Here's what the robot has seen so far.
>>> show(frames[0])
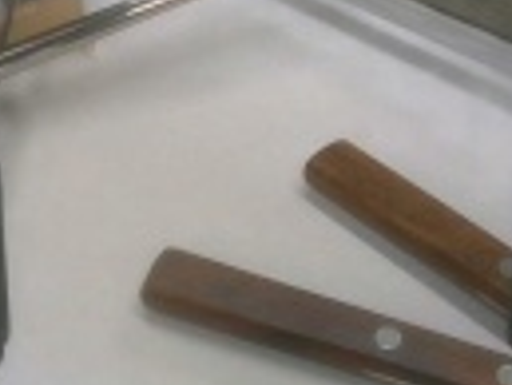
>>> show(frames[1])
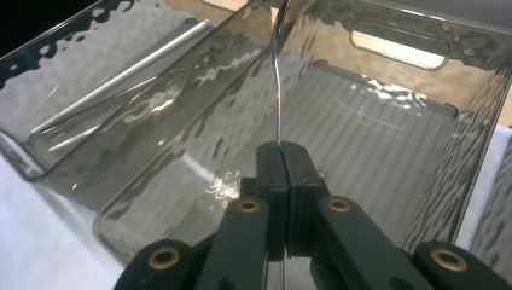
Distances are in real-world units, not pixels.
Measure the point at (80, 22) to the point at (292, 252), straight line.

It comes to 31.6 centimetres.

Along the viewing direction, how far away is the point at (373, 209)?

It's about 20.1 centimetres away.

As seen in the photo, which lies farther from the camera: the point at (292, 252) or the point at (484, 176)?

It would be the point at (484, 176).

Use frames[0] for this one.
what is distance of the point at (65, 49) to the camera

27.1 centimetres from the camera.

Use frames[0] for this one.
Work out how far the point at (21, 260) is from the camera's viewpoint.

Depth: 23.5 centimetres.

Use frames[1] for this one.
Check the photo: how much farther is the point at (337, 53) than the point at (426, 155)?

Something like 5.9 centimetres.

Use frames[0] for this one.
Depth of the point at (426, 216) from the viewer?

The point at (426, 216) sits about 21.9 centimetres away.

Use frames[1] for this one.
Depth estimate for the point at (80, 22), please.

Depth: 27.0 centimetres.

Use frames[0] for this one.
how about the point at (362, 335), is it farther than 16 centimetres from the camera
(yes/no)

Yes.

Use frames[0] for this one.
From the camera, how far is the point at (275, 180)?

24.7 centimetres or so.

